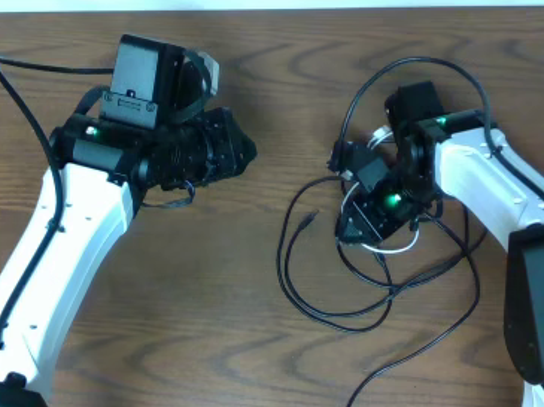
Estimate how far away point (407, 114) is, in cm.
77.2
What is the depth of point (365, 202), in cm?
83.4
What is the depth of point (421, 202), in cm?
79.0
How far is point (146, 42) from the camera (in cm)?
56.7
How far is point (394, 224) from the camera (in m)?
0.841
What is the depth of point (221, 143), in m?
0.676
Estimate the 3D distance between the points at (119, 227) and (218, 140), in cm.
18.2
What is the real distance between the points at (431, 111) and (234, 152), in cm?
24.4
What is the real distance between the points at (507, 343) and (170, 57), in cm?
37.5
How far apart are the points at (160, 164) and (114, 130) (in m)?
0.054
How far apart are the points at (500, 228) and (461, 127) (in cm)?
13.9
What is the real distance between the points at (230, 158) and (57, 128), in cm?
18.1
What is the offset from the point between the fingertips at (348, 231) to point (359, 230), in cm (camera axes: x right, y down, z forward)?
1.7, -0.2, 0.2
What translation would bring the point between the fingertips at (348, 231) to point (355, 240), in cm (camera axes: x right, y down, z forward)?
0.4, 1.3, -3.6
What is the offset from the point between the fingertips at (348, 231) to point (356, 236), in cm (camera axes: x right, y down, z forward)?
0.5, 0.7, -4.1
